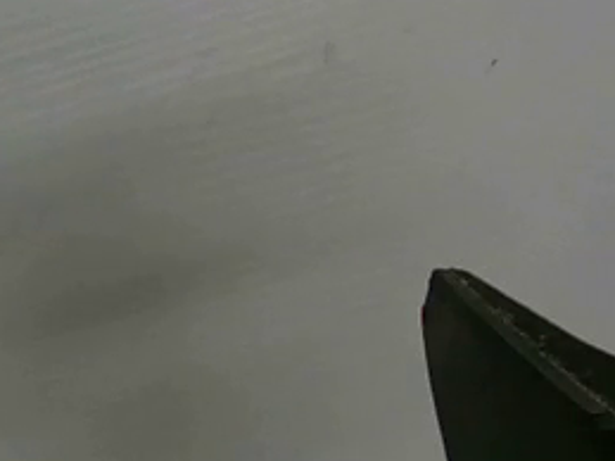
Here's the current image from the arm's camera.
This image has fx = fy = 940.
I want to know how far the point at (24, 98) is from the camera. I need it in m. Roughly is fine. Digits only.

0.26

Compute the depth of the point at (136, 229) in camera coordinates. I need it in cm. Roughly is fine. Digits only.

29

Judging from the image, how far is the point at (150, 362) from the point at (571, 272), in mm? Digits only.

146

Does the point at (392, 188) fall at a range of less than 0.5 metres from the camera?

Yes

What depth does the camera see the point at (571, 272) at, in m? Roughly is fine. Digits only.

0.33

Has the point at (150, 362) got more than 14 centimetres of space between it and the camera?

Yes

